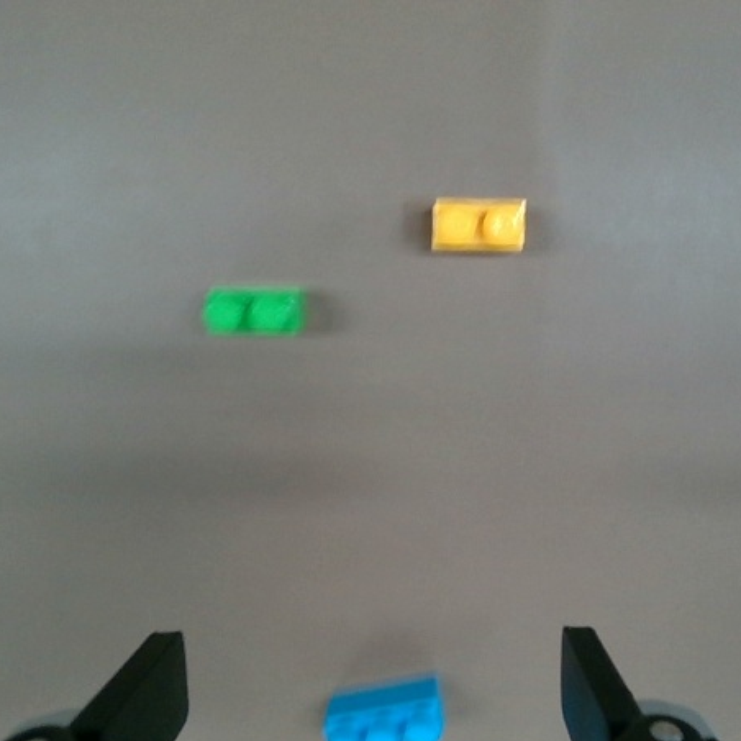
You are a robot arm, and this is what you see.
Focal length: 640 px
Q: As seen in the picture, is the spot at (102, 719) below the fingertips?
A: Yes.
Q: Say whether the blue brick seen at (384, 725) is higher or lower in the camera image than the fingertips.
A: Lower.
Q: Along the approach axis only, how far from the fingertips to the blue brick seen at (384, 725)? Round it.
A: Approximately 32 centimeters.
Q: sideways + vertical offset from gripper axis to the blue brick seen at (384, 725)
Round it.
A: Left: 2 centimeters, down: 23 centimeters.
